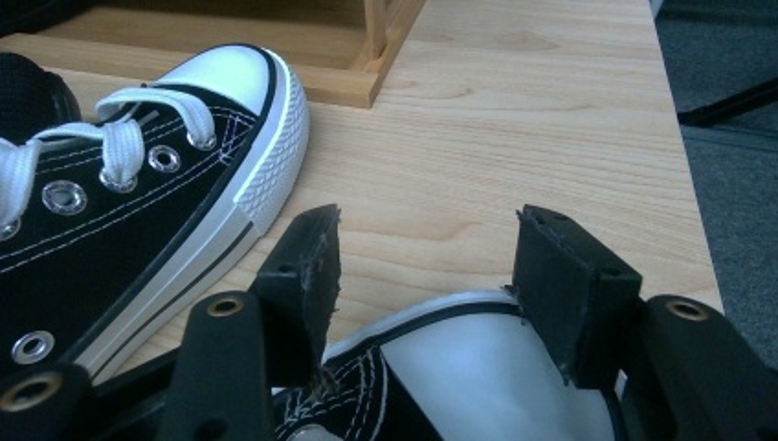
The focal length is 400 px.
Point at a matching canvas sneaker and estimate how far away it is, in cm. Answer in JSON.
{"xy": [144, 195], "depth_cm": 12.4}
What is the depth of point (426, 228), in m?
0.170
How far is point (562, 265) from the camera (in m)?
0.079
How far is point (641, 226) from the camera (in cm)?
16.6
